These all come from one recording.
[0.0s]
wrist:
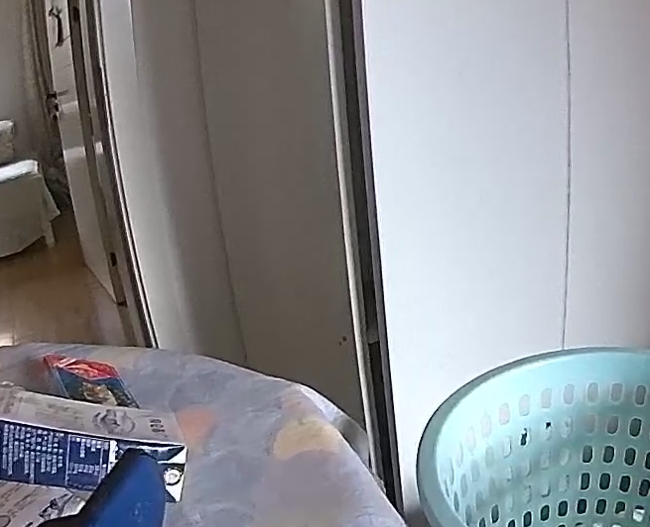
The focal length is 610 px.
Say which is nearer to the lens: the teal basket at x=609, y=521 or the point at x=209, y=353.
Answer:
teal basket at x=609, y=521
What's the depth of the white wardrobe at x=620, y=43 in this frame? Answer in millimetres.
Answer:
835
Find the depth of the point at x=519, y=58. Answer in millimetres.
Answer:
744
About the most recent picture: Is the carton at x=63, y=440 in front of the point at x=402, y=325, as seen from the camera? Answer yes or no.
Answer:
yes
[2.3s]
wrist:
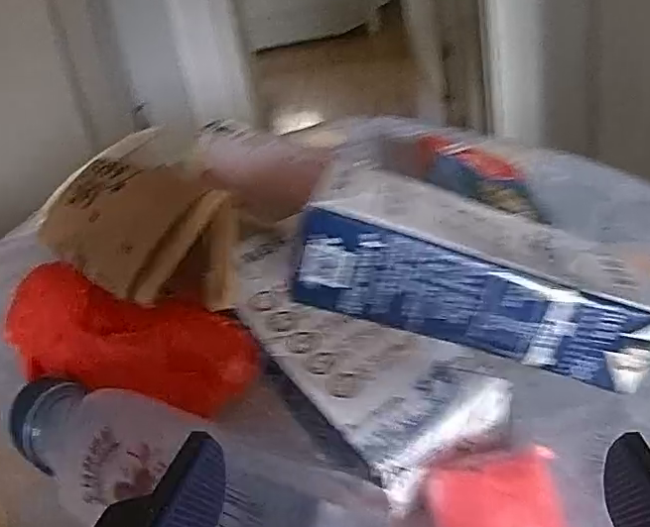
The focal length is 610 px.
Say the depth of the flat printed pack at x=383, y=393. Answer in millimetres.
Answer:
205
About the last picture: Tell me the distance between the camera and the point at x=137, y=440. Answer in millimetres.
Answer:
195
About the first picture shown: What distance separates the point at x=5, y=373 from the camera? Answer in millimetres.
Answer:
483
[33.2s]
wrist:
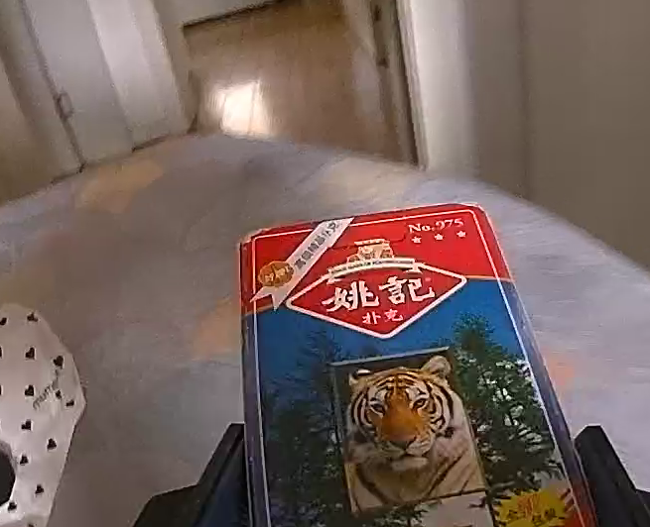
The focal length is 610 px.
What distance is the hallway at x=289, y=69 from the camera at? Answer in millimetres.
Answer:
2618
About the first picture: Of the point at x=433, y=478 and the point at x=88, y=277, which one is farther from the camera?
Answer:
point at x=88, y=277
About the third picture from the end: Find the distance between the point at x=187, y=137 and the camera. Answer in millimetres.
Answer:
1160
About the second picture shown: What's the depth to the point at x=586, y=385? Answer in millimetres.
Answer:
232
